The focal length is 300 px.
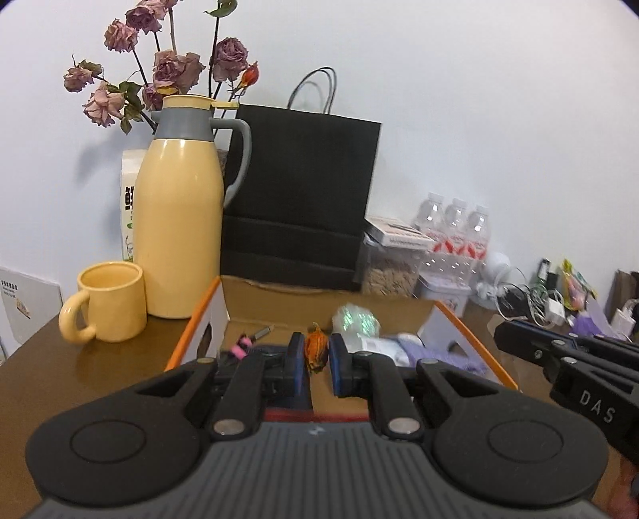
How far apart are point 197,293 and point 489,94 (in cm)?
73.9

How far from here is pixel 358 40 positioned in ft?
1.612

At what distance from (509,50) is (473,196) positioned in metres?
0.421

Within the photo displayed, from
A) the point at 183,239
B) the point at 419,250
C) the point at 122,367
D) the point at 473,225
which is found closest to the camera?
the point at 122,367

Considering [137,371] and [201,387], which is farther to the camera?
[137,371]

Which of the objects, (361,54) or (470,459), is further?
(361,54)

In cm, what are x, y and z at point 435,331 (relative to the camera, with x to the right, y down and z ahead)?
(17.6, 9.8, 41.3)

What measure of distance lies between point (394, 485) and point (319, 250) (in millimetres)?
490

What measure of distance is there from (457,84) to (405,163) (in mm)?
238

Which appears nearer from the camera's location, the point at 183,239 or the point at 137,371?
the point at 137,371

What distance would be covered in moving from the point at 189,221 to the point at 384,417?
0.366 metres

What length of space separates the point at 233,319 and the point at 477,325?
0.459m

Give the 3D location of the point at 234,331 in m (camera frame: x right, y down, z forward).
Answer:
(-0.114, 0.090, 0.393)

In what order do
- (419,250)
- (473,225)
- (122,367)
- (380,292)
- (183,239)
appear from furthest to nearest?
(473,225) → (380,292) → (419,250) → (183,239) → (122,367)

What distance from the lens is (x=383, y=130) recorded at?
564mm

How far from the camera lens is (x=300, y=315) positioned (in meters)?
0.421

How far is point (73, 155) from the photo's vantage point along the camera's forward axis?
1.760 ft

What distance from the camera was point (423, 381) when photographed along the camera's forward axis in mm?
84

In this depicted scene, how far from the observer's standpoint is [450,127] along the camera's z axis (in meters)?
0.561

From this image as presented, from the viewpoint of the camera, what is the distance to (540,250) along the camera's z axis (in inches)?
26.12

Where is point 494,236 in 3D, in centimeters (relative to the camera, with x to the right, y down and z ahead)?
(44.2, -7.4, 64.7)

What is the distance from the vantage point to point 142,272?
0.347 metres

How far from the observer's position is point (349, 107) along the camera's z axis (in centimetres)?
54.7
